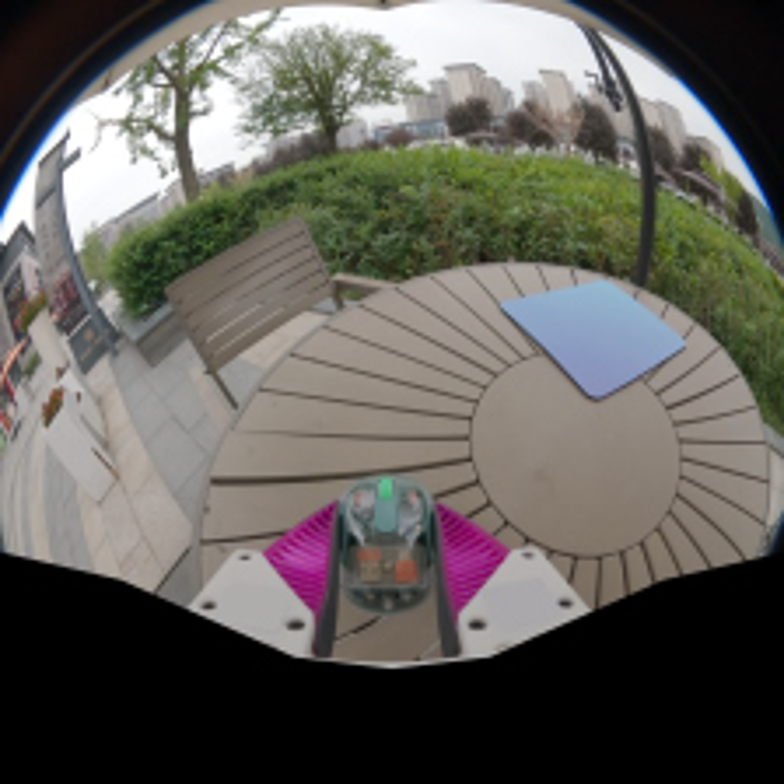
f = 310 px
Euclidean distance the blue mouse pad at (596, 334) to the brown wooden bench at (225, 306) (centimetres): 86.5
